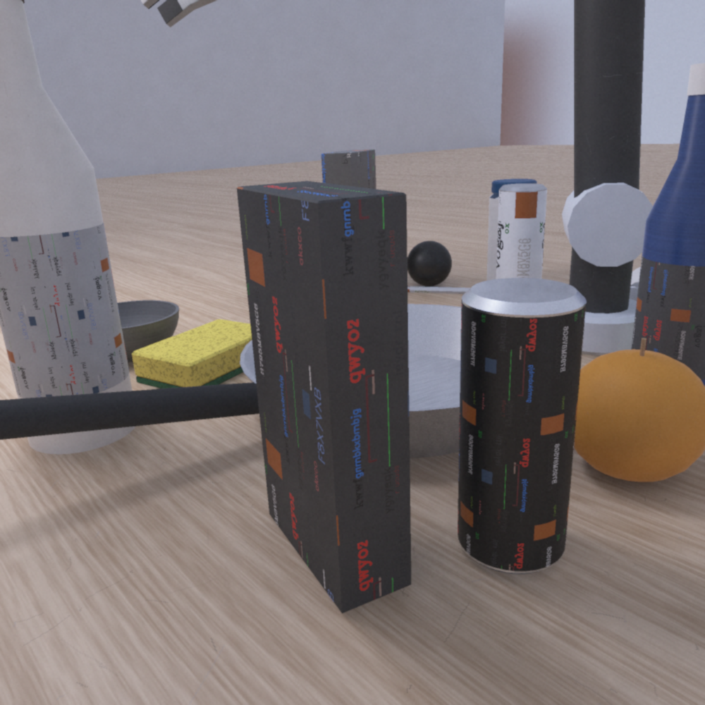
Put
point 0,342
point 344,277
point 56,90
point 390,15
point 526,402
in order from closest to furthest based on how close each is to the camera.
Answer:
point 344,277 < point 526,402 < point 0,342 < point 56,90 < point 390,15

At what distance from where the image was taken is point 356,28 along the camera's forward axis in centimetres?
436.8

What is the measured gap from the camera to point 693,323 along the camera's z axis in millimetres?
399

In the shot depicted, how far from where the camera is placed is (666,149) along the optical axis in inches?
150.37

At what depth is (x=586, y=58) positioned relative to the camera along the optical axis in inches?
20.39

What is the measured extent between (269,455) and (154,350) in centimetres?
25.8

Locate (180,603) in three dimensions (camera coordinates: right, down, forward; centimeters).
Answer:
(-8.0, 11.6, 29.2)

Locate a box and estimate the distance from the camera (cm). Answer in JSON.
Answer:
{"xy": [333, 377], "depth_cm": 24.4}

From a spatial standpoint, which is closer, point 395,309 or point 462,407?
point 395,309

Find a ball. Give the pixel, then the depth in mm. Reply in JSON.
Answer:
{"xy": [429, 263], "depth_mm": 807}

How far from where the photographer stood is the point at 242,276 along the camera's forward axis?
0.95 meters

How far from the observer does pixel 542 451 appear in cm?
27.5

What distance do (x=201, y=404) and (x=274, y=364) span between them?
119mm

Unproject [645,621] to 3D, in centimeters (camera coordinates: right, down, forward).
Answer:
(12.5, 11.5, 27.0)

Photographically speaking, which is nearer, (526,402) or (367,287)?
(367,287)

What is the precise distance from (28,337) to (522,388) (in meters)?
0.32

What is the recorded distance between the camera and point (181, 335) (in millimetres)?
585

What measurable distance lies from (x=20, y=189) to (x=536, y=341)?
12.33 inches

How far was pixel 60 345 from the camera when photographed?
412mm
